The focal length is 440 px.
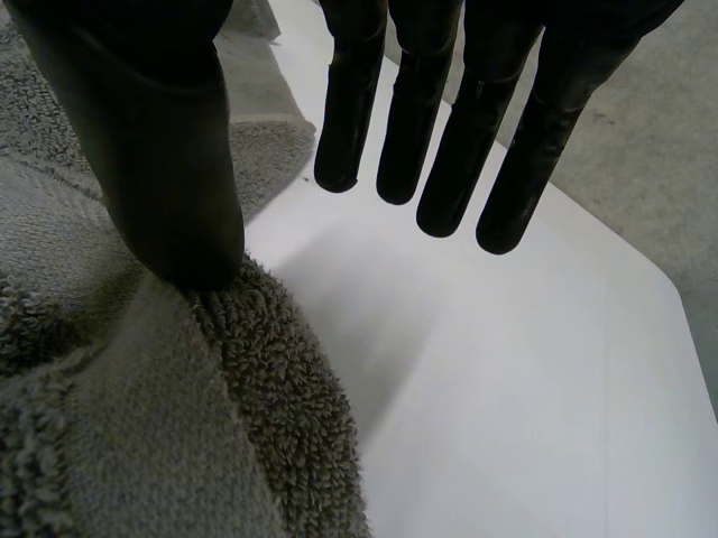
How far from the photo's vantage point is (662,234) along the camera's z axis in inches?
24.43

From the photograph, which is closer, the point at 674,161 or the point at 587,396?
the point at 587,396

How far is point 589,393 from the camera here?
0.317m

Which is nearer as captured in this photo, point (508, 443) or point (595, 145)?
point (508, 443)

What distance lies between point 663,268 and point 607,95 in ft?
0.857

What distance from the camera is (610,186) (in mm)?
625

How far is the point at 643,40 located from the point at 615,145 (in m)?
0.128

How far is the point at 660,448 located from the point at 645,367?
0.096 m

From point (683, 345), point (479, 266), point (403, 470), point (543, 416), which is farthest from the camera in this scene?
point (683, 345)

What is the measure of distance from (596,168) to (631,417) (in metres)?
0.414

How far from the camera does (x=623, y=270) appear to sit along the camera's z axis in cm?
54.0

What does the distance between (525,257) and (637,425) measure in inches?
6.56

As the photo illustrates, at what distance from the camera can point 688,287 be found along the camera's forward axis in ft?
2.076

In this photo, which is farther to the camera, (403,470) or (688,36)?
(688,36)

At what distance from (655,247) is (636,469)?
450 millimetres

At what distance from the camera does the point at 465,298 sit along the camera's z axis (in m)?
0.320

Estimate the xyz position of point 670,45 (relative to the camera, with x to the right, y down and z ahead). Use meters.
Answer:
(0.382, -0.267, 0.531)

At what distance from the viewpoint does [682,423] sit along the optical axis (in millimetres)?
364

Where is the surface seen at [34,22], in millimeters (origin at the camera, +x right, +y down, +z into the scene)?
(-44, -33, 60)

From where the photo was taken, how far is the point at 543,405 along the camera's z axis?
28.3 cm

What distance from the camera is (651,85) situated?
55.6 cm

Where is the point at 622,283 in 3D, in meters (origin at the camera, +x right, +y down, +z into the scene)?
(0.310, 0.021, 0.509)

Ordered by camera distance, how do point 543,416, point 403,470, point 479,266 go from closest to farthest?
point 403,470
point 543,416
point 479,266
